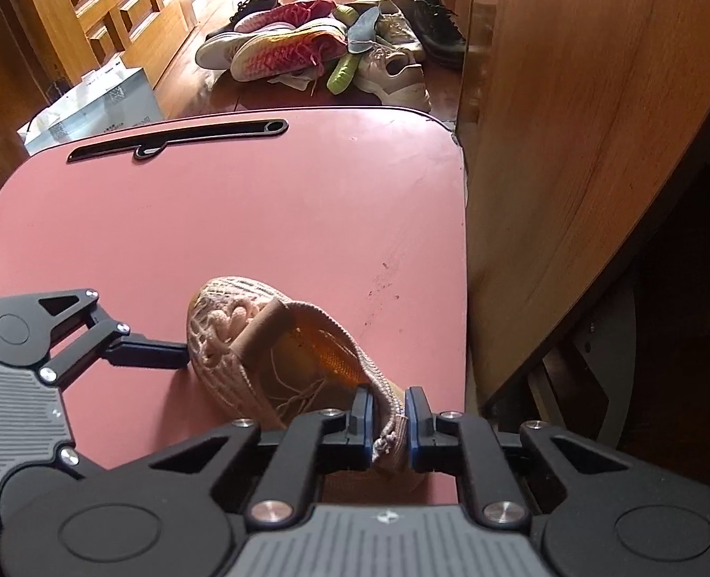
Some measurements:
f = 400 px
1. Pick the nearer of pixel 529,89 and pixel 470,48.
pixel 529,89
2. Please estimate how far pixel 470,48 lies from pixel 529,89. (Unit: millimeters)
roughly 383 mm
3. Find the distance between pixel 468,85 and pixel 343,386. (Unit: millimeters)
roughly 604 mm
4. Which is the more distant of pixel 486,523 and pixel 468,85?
pixel 468,85
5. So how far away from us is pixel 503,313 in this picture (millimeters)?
roughly 336 mm
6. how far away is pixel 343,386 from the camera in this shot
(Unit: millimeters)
roughly 133 mm
